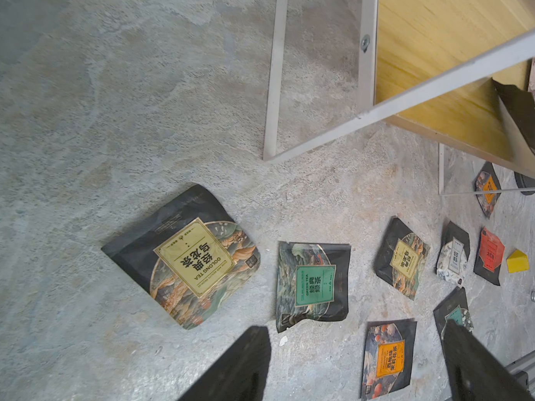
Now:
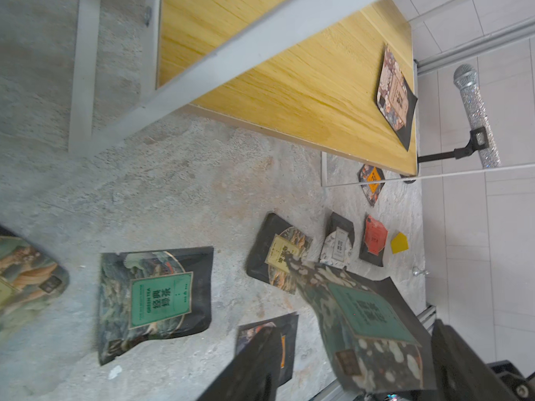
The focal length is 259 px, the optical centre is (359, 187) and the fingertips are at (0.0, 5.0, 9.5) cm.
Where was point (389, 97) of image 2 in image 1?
out of view
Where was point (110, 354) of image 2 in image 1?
[282, 324]
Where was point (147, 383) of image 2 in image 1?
[302, 356]
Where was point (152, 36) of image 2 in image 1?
[370, 58]
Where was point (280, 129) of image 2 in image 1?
[450, 134]
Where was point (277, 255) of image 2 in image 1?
[400, 259]
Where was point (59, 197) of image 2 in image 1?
[256, 194]
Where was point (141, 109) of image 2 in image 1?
[356, 119]
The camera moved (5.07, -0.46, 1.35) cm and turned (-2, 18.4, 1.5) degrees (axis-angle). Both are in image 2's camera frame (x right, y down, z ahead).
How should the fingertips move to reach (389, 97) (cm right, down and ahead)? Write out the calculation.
In image 1: out of view, so can't triangulate
Estimated depth: about 27.0 cm
Right of the camera: about 3.2 cm
Down from the camera: about -8.8 cm
From the fingertips = (right, down, depth) - fingertips = (3.2, -8.8, 27.0) - (0.0, 5.0, 9.5) = (3.2, -13.8, 17.5) cm
Between the fingers? no
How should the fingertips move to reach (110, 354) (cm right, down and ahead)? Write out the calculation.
In image 1: (282, 324)
Lens distortion: small
Corrected for the turn = (282, 324) rotated by (2, -18.4, -1.5) degrees = (185, 337)
Shift in x = 185 - 110 = 75 px
Pixels from centre = 185 - 359 = -174 px
Depth = (focal length * move right - pixels from centre * move ahead) / shift = (259 * 5.07 - (-174) * 1.35) / 75 = (1313.13 - (-234.9)) / 75 = 1548.03 / 75 = 20.6 cm
Right of the camera: about -19.9 cm
Down from the camera: about 12.5 cm
From the fingertips = (right, down, depth) - fingertips = (-19.9, 12.5, 20.6) - (0.0, 5.0, 9.5) = (-19.9, 7.5, 11.1) cm
Between the fingers? no
